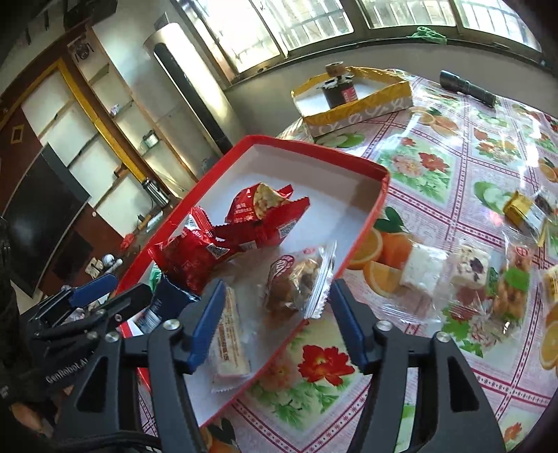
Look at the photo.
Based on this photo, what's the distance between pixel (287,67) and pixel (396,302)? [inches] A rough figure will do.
around 63 inches
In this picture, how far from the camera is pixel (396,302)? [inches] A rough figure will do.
around 6 inches
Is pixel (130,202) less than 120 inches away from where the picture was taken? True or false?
true
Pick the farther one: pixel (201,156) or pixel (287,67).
pixel (201,156)
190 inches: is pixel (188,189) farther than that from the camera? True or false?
false
